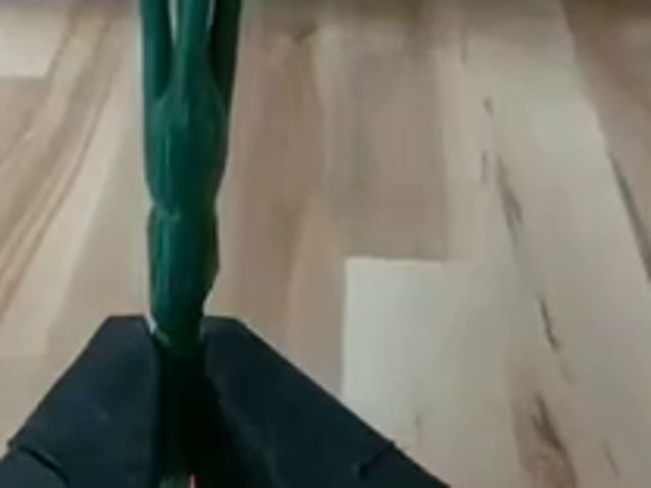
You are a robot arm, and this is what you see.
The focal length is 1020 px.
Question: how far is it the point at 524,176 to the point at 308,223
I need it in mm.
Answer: About 77 millimetres.

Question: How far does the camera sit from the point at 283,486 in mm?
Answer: About 71 millimetres.

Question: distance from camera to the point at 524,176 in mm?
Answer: About 371 millimetres.

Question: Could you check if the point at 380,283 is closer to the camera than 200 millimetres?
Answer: No.

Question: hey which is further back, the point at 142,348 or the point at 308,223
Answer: The point at 308,223.

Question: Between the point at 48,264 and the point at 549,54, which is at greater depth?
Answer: The point at 549,54.

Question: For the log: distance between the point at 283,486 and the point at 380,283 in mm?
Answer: About 255 millimetres.

